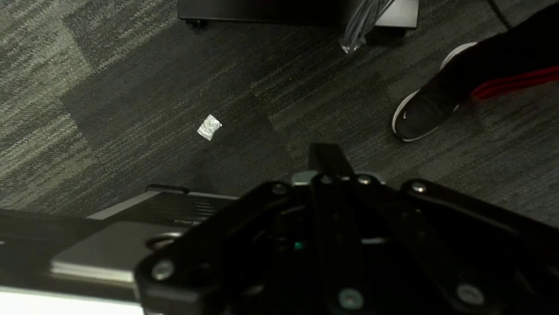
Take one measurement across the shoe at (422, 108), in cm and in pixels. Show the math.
True size ≈ 11.5 cm
Endpoints: (411, 93), (436, 128)
Size in the image = √((436 - 411)² + (128 - 93)²) = 43 px
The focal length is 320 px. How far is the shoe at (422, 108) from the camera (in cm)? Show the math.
Distance from the camera = focal length · true size / size in the image = 320 · 11.5 / 43 = 85.6 cm
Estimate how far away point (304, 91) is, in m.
0.907
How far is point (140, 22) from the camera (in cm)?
91.6
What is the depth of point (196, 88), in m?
0.927
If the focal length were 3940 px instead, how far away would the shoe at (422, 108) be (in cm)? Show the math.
Distance from the camera = focal length · true size / size in the image = 3940 · 11.5 / 43 = 1053.7 cm
